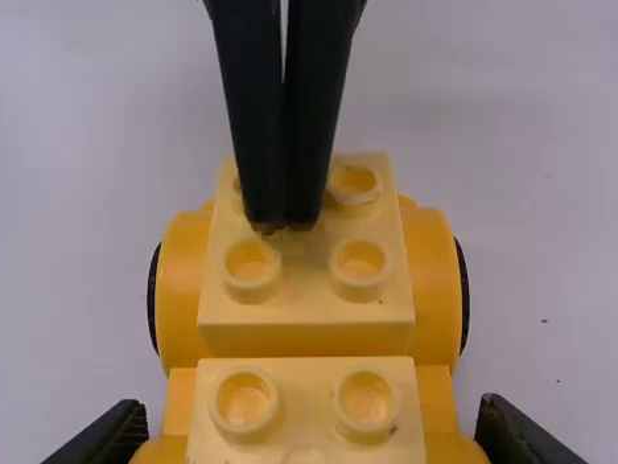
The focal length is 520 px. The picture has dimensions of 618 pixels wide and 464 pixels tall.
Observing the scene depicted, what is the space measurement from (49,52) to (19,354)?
0.408 feet

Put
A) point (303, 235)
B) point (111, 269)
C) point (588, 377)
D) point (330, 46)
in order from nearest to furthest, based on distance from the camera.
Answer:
point (330, 46) < point (303, 235) < point (588, 377) < point (111, 269)

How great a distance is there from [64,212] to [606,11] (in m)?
0.21

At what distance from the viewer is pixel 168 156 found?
0.16m

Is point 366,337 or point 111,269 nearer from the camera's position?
point 366,337

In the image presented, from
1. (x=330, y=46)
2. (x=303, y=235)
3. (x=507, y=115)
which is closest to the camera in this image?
(x=330, y=46)

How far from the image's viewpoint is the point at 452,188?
0.15m

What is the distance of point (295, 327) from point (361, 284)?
0.47 inches

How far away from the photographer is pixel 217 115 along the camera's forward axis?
6.61 inches

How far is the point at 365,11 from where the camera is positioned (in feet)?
0.67

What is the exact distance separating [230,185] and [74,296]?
0.06 meters

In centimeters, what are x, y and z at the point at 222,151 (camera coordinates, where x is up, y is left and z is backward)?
(2.4, 2.6, -15.8)

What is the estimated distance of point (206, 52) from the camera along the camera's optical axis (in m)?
0.19

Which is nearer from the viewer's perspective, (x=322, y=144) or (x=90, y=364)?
(x=322, y=144)

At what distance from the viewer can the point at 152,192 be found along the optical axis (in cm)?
14.9

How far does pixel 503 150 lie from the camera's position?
0.15m

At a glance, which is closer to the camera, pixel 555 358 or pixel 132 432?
pixel 132 432

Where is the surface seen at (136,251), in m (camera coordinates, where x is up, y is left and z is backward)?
(-0.005, 0.045, -0.136)

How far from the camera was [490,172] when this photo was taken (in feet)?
0.49

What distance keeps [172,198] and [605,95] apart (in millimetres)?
142

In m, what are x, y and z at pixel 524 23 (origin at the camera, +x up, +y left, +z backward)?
(0.079, -0.082, -0.196)

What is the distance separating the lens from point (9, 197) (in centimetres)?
14.9

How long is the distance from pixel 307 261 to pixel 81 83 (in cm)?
13.7
